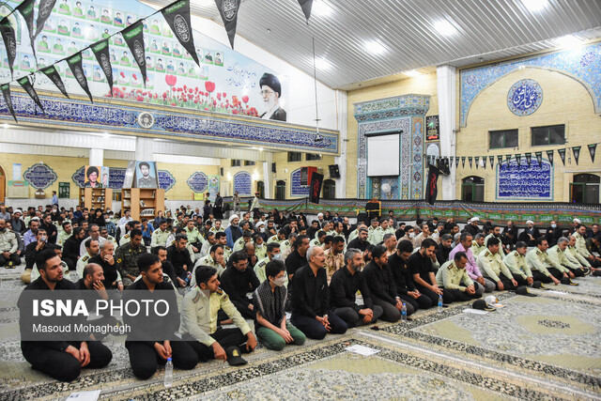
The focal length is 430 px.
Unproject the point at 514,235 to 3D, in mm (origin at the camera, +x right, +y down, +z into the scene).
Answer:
(4894, 796, 9789)

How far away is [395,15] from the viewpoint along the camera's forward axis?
10984mm

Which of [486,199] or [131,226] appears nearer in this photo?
[131,226]

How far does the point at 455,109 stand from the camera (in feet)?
42.0

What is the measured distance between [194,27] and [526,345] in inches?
496

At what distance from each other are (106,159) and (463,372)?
17.4 meters

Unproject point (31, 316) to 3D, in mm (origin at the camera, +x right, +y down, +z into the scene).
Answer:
(-1774, 762, 2818)

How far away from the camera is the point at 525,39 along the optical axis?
1061 centimetres

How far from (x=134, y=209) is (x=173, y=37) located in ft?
17.9

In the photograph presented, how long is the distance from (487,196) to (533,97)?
9.47ft

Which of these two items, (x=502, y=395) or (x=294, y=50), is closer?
(x=502, y=395)

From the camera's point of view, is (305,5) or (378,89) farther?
(378,89)

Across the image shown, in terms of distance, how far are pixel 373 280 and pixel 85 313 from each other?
103 inches

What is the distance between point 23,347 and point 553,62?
12.4m

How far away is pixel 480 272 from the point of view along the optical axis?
5.61 metres

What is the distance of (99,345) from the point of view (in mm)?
2957

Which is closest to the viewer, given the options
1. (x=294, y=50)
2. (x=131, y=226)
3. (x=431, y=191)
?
(x=131, y=226)

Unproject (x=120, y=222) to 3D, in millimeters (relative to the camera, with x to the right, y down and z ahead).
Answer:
(-3925, 471, 9328)

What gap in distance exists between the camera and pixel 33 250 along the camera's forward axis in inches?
222

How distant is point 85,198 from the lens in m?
11.9

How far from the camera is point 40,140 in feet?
42.4

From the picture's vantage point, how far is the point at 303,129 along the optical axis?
14.9 meters

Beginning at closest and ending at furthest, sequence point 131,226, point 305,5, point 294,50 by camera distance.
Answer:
1. point 305,5
2. point 131,226
3. point 294,50
